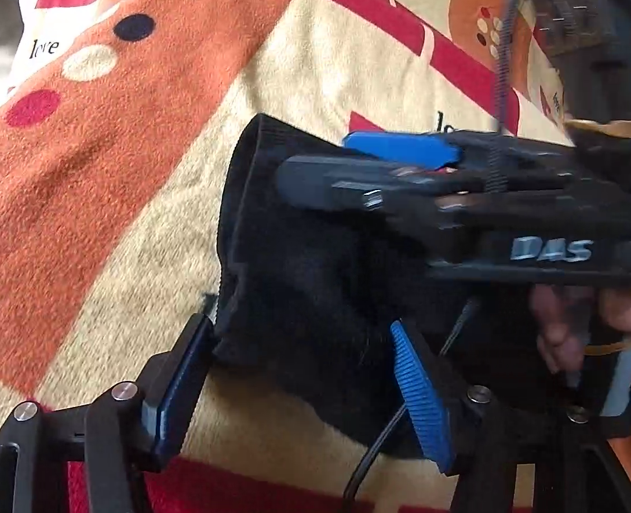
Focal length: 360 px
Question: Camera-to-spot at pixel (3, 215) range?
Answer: 0.101m

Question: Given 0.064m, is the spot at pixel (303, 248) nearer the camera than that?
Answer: No

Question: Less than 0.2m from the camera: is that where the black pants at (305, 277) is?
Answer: Yes

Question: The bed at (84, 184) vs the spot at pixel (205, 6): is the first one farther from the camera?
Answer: No

